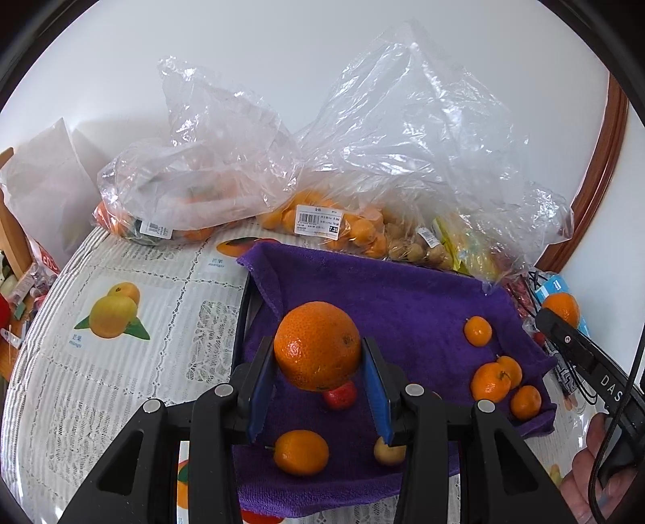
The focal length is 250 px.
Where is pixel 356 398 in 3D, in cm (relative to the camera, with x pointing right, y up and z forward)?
(3.0, -9.2, 17.6)

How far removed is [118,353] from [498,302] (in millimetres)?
431

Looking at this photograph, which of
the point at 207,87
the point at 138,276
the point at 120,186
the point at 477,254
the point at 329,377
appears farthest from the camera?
the point at 477,254

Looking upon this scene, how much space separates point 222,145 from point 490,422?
0.224 meters

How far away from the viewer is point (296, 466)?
4.38 inches

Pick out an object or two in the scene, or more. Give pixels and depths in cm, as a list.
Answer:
- large orange (317, 346): 9.8 cm
- purple towel (403, 298): 26.9 cm

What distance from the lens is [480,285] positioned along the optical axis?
27.8 centimetres

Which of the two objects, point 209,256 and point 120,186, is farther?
point 209,256

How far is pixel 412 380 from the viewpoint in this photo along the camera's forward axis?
19.7 centimetres

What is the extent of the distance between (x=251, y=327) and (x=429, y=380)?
16.5 centimetres

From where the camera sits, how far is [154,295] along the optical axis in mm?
196

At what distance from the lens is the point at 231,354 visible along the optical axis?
18.2 centimetres

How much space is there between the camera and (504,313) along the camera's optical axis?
261 millimetres

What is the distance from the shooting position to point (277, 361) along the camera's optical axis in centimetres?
10.4

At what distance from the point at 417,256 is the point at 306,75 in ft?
0.974

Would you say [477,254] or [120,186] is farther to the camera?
[477,254]

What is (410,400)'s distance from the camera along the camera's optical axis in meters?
0.071

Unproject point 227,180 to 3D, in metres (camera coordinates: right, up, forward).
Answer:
(-0.071, 0.078, 0.175)
